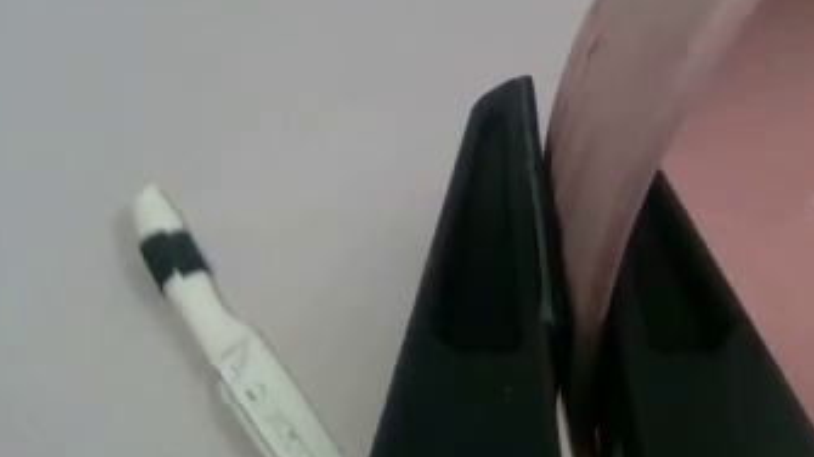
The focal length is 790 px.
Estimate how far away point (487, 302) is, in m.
0.081
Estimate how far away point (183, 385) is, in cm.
33.8
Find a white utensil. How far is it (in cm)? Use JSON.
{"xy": [241, 385], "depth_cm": 33.4}
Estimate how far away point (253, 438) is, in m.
0.322
